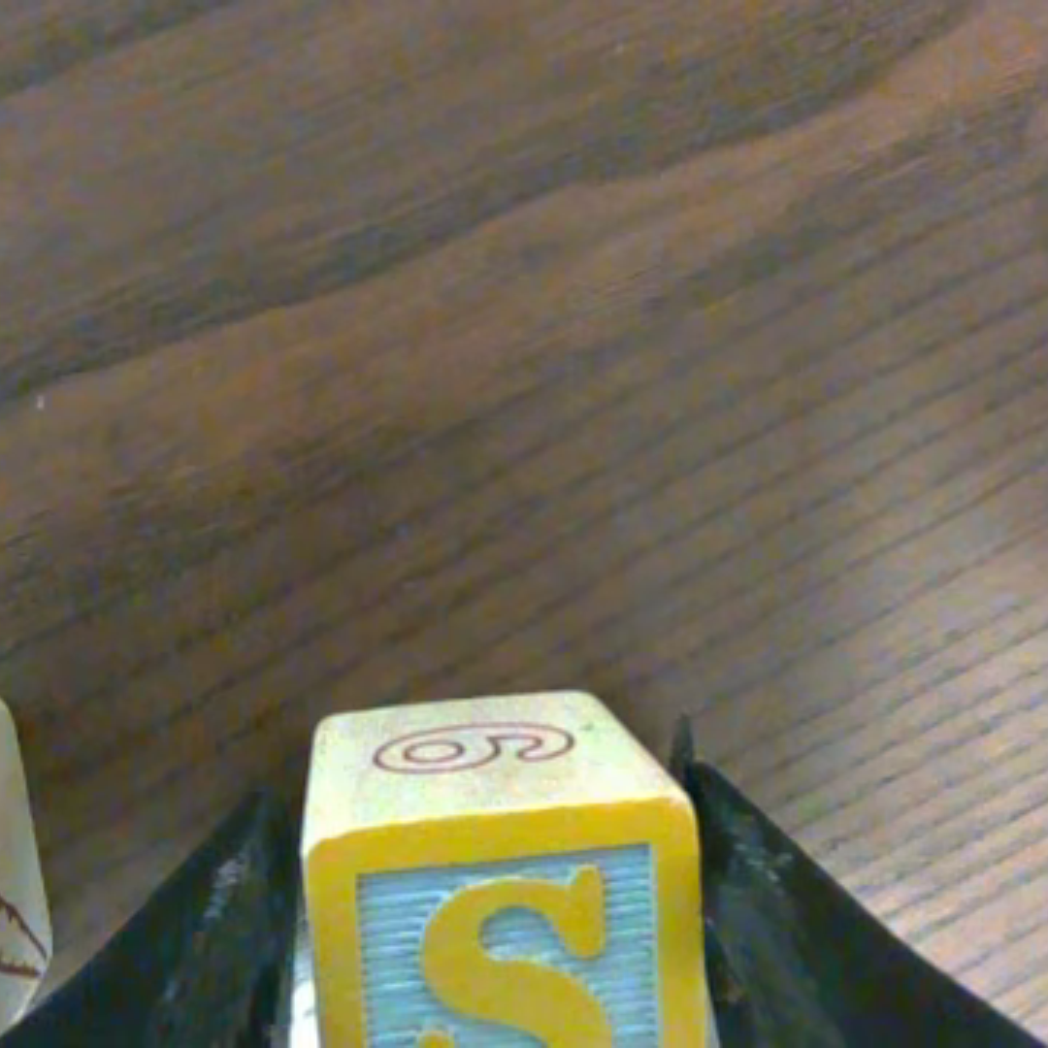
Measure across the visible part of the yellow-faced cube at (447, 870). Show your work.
Real span ≈ 3.1 cm
Edge pixels: (307, 870), (697, 870)
Span in the image = 697 - 307 = 390 px
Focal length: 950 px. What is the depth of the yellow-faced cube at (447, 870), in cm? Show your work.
Depth = focal length × real span / span in the image = 950 × 3.1 / 390 = 7.6 cm
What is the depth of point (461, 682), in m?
0.099
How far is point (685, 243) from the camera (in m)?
0.099
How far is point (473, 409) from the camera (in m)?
0.097
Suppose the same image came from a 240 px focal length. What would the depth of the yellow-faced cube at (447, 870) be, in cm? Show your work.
Depth = focal length × real span / span in the image = 240 × 3.1 / 390 = 1.9 cm
